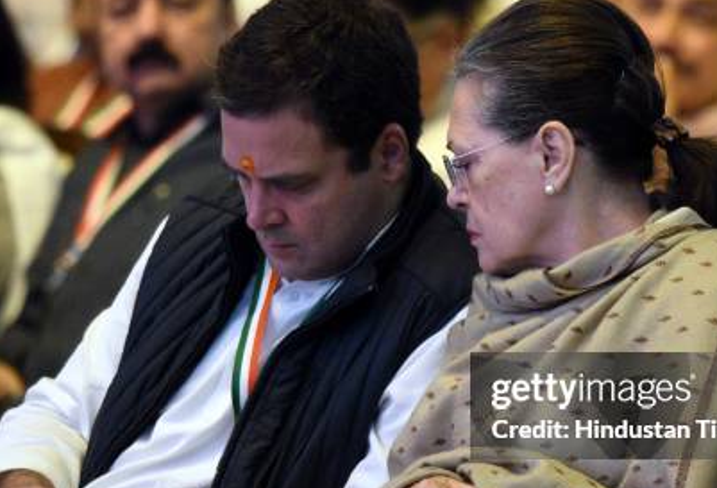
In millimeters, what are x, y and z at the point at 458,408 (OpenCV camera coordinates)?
(140, 230, 6123)

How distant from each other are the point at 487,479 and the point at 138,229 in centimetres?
406

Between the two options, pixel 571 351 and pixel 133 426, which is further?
pixel 133 426

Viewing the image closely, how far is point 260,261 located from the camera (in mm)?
7270

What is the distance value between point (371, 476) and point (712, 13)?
4.50m

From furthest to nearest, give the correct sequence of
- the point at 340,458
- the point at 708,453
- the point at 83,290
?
the point at 83,290 > the point at 340,458 > the point at 708,453

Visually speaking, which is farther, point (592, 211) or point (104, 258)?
point (104, 258)

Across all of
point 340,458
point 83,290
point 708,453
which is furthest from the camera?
point 83,290

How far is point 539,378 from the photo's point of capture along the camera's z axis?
235 inches

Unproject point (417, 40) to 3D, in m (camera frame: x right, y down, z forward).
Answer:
(0.14, -0.50, 10.75)

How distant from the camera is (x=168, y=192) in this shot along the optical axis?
9.91 meters

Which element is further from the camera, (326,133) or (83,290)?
(83,290)

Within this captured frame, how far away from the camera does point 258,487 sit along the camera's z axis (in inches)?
266

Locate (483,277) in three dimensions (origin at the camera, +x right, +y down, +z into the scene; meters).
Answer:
(0.18, 0.05, 6.35)

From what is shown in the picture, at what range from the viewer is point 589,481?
5.75 m

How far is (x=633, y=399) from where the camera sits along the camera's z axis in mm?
5802

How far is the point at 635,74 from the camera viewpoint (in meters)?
6.18

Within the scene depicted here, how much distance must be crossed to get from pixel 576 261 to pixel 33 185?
17.0 feet

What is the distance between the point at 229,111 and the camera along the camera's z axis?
6.87m

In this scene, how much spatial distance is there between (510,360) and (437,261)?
864 millimetres

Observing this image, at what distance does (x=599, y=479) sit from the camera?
19.0 ft

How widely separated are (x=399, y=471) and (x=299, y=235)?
27.4 inches

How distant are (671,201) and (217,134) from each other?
3.83m
